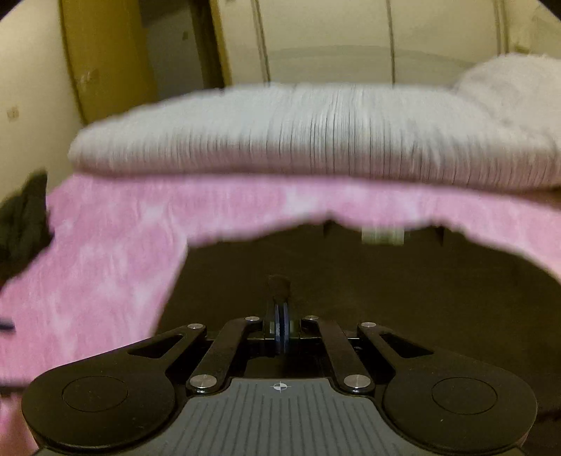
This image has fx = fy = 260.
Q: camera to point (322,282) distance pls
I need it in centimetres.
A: It's roughly 25.8 cm from the lens.
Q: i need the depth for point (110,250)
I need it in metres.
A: Roughly 0.370 m.
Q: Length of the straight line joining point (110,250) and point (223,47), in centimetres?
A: Looks like 160.5 cm.
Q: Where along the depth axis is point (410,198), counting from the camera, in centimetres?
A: That's 36.2 cm.
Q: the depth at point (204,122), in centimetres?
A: I'd say 48.0 cm.
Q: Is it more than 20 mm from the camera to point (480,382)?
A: Yes
